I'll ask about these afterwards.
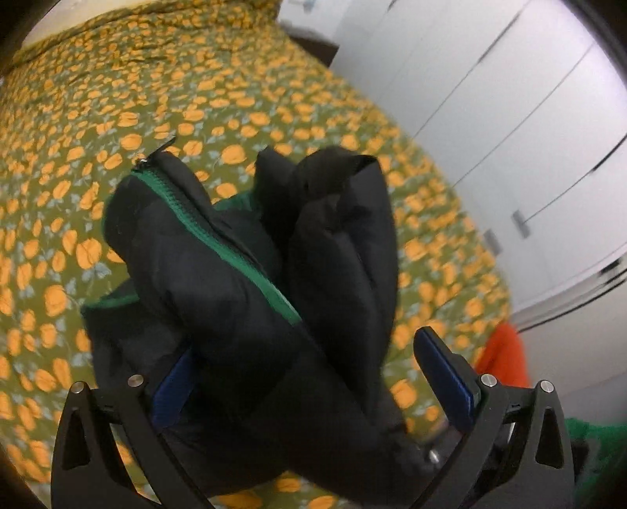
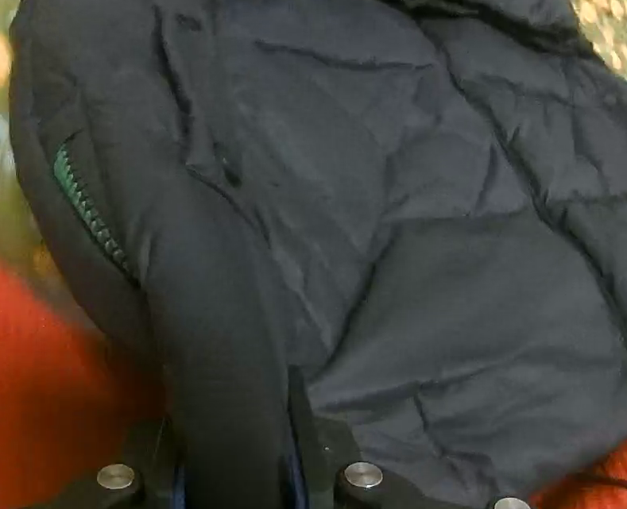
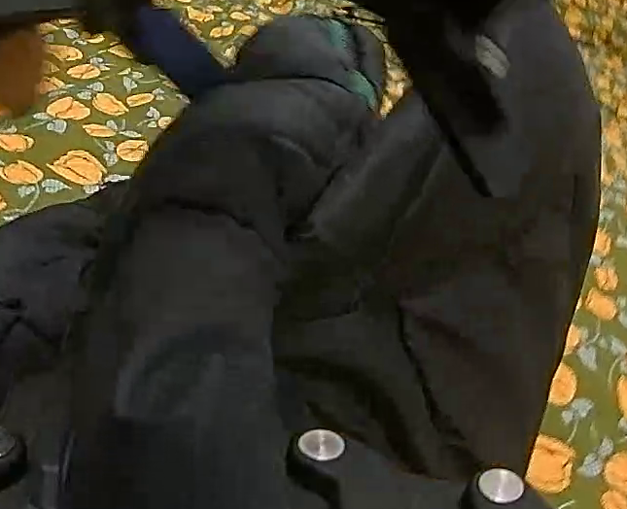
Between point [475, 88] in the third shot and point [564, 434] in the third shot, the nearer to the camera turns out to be point [475, 88] in the third shot.
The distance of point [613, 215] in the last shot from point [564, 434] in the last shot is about 14 in.
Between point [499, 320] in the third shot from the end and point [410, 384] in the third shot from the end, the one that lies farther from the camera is point [499, 320] in the third shot from the end.
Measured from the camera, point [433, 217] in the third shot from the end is 21 in away.
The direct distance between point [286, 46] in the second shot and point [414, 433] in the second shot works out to 7 in.
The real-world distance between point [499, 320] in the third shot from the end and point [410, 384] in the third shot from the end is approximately 13 in.
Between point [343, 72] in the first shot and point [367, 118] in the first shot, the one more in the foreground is point [367, 118] in the first shot.
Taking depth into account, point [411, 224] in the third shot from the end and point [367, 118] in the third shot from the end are 15 in apart.
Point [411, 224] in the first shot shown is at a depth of 20 in.
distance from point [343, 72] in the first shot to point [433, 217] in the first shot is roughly 65 in
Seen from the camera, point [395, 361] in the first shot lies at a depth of 14 in.
